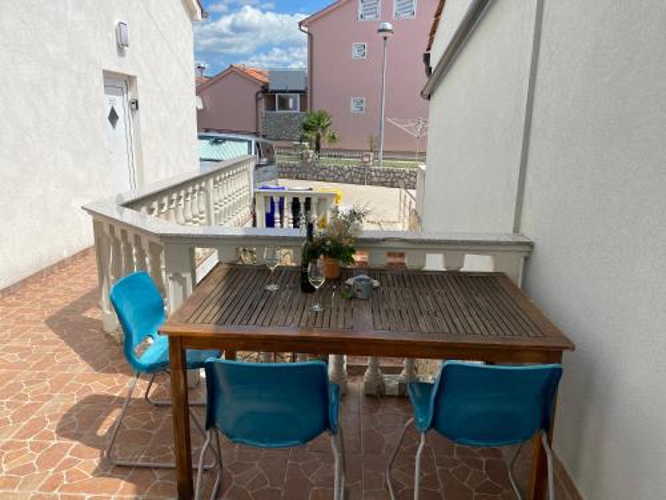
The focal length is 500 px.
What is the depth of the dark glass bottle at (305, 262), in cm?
272.0
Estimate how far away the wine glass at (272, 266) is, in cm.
303.7
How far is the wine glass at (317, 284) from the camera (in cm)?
266.2
